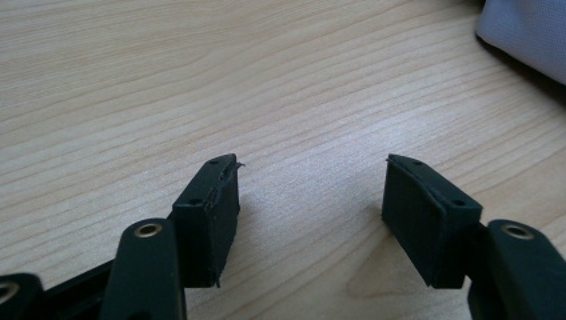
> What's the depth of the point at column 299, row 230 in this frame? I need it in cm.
I'd say 10.6 cm.
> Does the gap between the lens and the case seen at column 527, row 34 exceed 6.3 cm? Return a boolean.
True
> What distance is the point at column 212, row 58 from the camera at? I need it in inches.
6.0 in, roughly.
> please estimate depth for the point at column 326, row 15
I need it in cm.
17.1 cm from the camera.
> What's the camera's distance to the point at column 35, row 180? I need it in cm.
11.7 cm or so.
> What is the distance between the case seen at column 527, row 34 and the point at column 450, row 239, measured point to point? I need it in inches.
5.0 in
